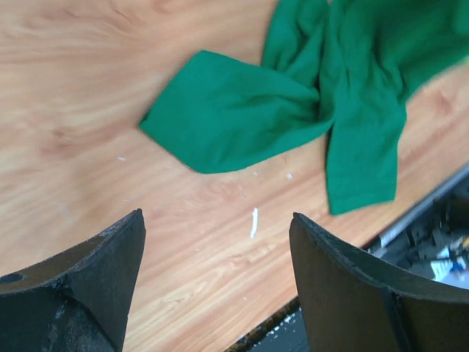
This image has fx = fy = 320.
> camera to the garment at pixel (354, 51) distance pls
41.5cm
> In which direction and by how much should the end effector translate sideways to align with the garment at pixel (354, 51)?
right 17.6cm
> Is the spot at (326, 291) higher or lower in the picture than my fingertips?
lower
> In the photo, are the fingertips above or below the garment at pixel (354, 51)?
below
